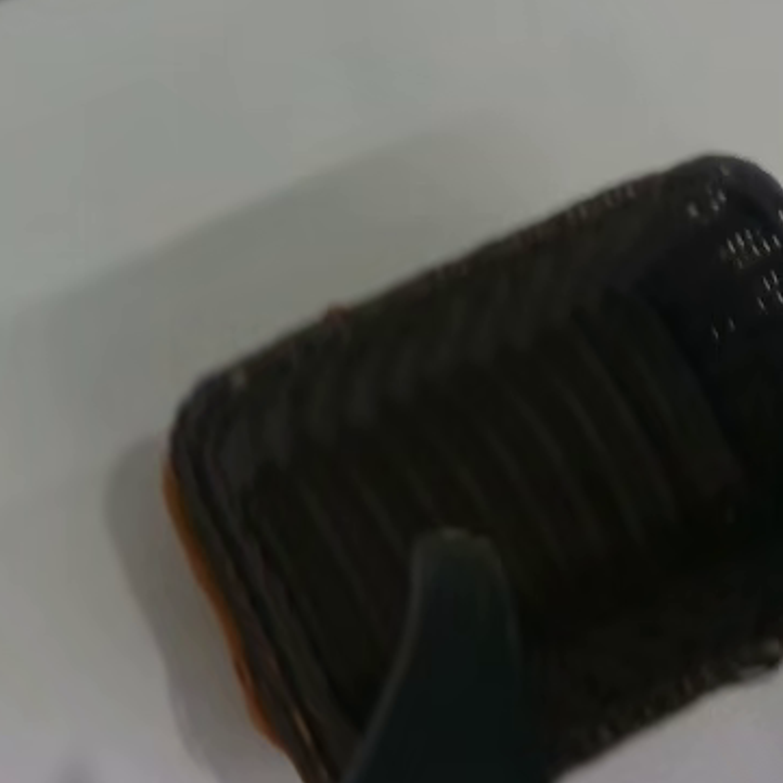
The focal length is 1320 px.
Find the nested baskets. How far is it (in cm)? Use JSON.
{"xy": [575, 454], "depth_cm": 63.6}
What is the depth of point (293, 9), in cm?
75.4
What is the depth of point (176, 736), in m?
0.61
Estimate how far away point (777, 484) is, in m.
0.63
